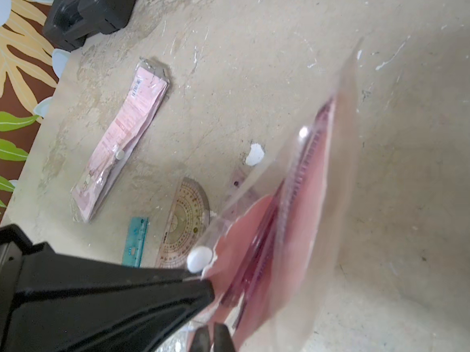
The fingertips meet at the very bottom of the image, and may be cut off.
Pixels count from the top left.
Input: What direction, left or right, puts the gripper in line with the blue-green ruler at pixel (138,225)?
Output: Left.
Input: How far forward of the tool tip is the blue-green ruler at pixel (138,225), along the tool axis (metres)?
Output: 0.21 m.
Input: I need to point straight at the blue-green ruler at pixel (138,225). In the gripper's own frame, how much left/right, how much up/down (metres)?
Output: 0.08 m to the left, then 0.09 m down.
